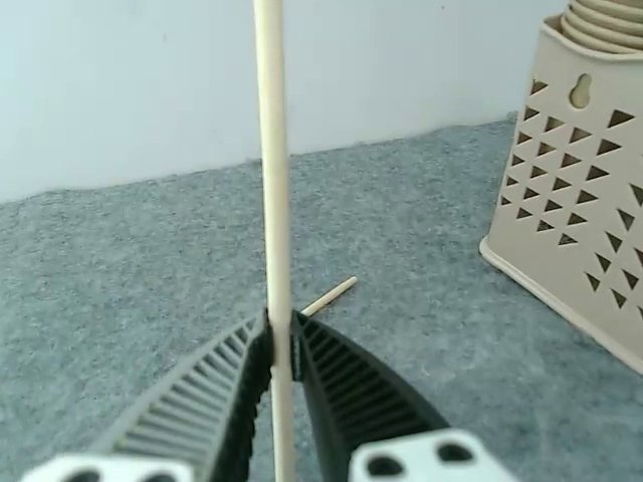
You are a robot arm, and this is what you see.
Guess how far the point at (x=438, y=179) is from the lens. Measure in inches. Along the camera's viewing axis, the point at (x=438, y=179) is 17.0 inches out.
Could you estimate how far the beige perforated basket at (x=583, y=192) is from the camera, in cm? The range from the camera to the beige perforated basket at (x=583, y=192) is 25.0 centimetres.
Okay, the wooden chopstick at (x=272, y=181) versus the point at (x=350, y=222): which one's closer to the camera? Out of the wooden chopstick at (x=272, y=181) and the point at (x=350, y=222), closest to the camera is the wooden chopstick at (x=272, y=181).
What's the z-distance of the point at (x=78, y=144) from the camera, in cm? The distance from the camera to the point at (x=78, y=144) is 40.3 centimetres.
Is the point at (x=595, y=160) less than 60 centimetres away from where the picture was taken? yes
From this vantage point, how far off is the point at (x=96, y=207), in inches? The z-distance from the camera to the point at (x=96, y=207) is 15.9 inches.
